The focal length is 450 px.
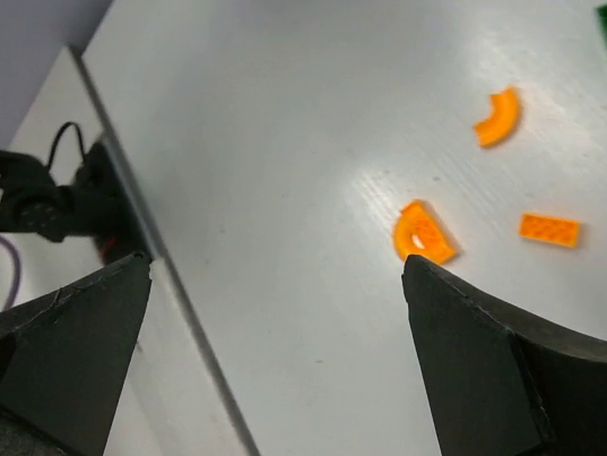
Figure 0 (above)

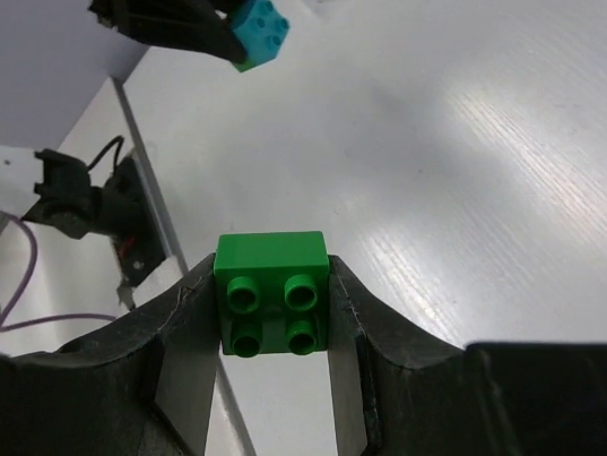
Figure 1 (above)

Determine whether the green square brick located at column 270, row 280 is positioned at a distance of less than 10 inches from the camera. Yes.
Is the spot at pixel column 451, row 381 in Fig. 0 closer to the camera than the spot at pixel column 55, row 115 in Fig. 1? Yes.
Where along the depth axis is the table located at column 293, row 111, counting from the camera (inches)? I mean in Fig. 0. About 15.9 inches.
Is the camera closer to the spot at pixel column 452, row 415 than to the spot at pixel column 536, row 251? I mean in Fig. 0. Yes.
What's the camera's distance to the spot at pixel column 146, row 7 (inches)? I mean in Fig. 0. About 21.6 inches.
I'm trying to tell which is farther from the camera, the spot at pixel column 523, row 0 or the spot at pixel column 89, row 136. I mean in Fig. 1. The spot at pixel column 89, row 136.
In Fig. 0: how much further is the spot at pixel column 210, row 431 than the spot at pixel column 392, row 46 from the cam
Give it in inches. About 3.8 inches.
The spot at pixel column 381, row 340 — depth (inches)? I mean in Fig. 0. About 13.7 inches.
